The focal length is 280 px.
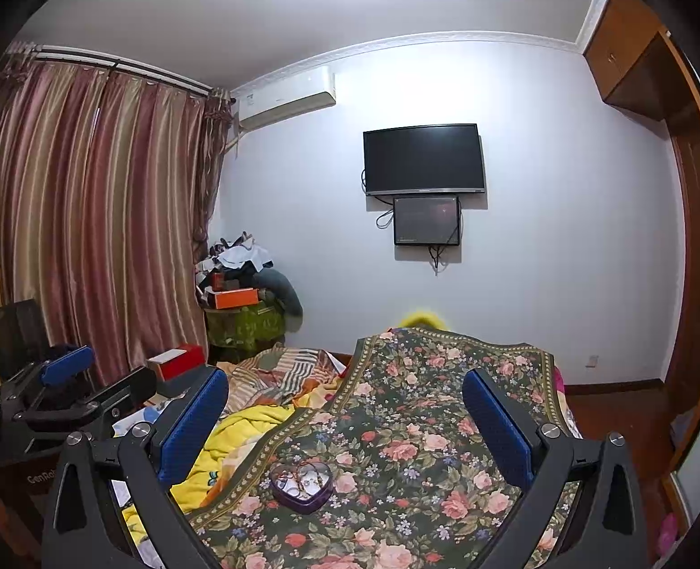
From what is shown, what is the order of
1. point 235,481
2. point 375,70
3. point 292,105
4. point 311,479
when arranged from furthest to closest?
point 292,105 > point 375,70 > point 235,481 > point 311,479

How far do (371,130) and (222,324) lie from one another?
5.430 ft

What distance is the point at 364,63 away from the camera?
5.192 ft

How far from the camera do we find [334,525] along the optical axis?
0.29 meters

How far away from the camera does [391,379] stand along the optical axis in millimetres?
837

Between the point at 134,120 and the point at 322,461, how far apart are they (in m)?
2.25

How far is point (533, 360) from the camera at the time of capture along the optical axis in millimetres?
817

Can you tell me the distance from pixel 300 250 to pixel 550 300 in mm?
1729

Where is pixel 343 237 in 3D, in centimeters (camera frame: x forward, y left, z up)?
(184.7, 4.6, 31.2)

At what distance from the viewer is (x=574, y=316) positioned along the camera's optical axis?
4.382 ft

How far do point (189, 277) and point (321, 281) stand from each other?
38.49 inches

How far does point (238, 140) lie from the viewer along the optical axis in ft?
6.82

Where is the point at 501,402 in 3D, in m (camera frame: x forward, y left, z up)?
(0.086, -0.057, -0.043)

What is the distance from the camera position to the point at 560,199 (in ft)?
4.19

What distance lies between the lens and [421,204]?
1549 millimetres

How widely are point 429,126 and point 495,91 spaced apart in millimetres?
569

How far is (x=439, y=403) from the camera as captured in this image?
2.163 feet

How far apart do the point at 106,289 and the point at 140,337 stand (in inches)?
15.78

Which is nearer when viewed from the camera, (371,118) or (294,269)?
(371,118)

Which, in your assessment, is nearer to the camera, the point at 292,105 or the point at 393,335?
the point at 393,335

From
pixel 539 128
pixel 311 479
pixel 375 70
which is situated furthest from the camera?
pixel 375 70

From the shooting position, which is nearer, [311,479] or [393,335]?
[311,479]

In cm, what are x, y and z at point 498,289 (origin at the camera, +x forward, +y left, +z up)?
(151.9, -90.3, -2.3)
